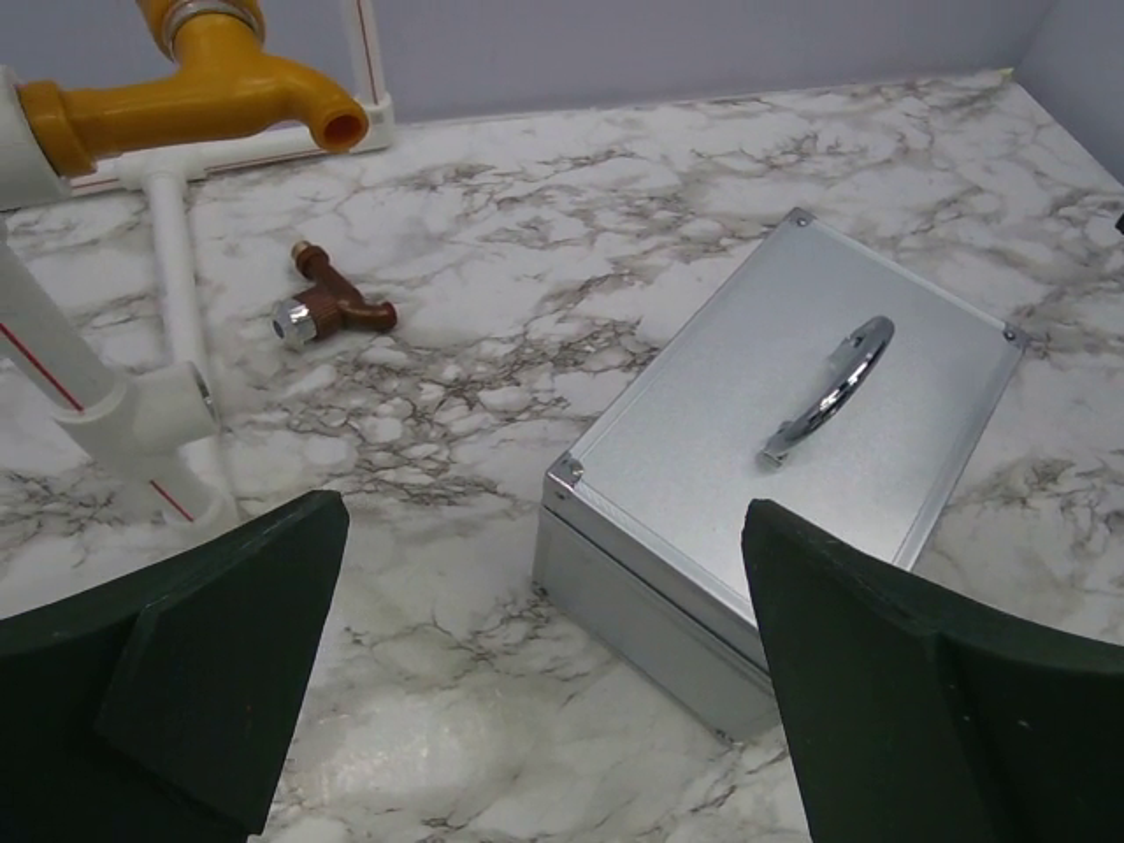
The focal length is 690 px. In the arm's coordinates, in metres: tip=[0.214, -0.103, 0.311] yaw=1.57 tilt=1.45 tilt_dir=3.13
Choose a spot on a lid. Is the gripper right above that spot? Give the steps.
Lid: at (887, 408)
Going straight down, the gripper lands at: (513, 742)
Error right in the picture ≈ 0.184 m
Error up in the picture ≈ 0.135 m
Picture right, in the arm's axes = (cos(yaw), sin(yaw)) = (cos(1.57), sin(1.57)) = (0.001, 1.000)
Picture up, in the arm's axes = (-sin(yaw), cos(yaw)) = (-1.000, 0.001)
Move = error right × picture right + error up × picture up = 0.184 × (0.001, 1.000) + 0.135 × (-1.000, 0.001) = (-0.135, 0.184) m
Target = tip + move = (0.214, -0.103) + (-0.135, 0.184) = (0.079, 0.081) m
Length of the move = √((-0.135)² + 0.184²) = 0.228 m
Lined up (within 0.02 m)? 0.228 ≥ 0.02, so no
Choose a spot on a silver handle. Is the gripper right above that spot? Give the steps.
Silver handle: at (880, 325)
Going straight down, the gripper lands at: (513, 742)
Error right in the picture ≈ 0.167 m
Error up in the picture ≈ 0.155 m
Picture right, in the arm's axes = (cos(yaw), sin(yaw)) = (cos(1.57), sin(1.57)) = (0.001, 1.000)
Picture up, in the arm's axes = (-sin(yaw), cos(yaw)) = (-1.000, 0.001)
Move = error right × picture right + error up × picture up = 0.167 × (0.001, 1.000) + 0.155 × (-1.000, 0.001) = (-0.155, 0.167) m
Target = tip + move = (0.214, -0.103) + (-0.155, 0.167) = (0.059, 0.064) m
Length of the move = √((-0.155)² + 0.167²) = 0.228 m
Lined up (within 0.02 m)? 0.228 ≥ 0.02, so no
